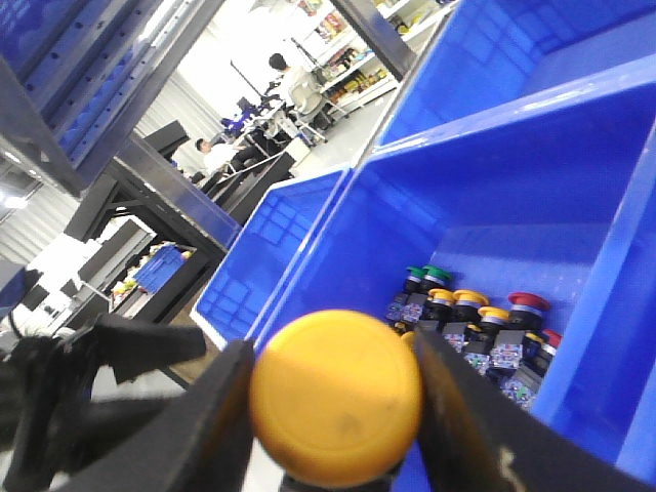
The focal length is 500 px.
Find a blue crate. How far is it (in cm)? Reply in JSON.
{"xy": [260, 260], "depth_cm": 107.2}
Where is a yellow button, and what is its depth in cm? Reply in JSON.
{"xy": [335, 383], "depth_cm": 10.7}
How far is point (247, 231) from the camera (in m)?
1.06
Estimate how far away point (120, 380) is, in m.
0.35
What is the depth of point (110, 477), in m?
0.07
